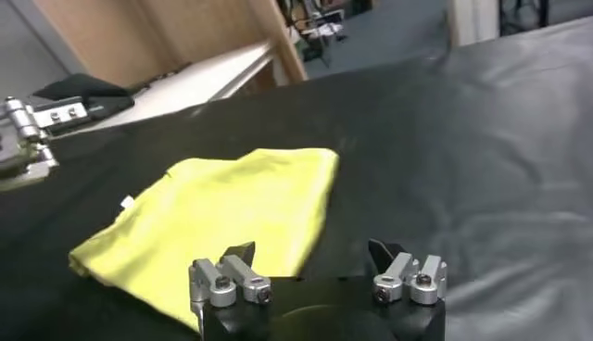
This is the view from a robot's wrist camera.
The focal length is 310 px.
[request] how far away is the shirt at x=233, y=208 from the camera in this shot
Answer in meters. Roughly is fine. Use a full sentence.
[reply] The camera's distance to the shirt at x=233, y=208 comes out to 0.33 metres.
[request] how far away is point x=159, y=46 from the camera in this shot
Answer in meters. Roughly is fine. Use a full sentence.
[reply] The camera's distance to point x=159, y=46 comes out to 2.07 metres.
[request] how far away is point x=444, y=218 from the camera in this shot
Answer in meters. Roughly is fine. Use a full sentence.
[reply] The camera's distance to point x=444, y=218 comes out to 0.24 metres.
